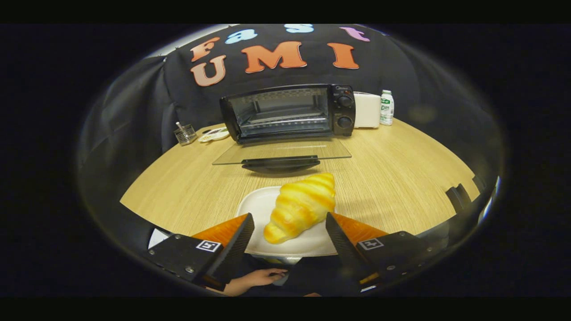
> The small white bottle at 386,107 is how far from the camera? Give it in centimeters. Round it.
approximately 44 centimeters
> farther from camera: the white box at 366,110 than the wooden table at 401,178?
yes
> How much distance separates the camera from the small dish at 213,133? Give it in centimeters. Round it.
approximately 62 centimeters
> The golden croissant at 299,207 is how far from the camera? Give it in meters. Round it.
approximately 0.16 meters
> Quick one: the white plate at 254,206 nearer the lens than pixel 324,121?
yes
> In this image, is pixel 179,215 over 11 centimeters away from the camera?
yes
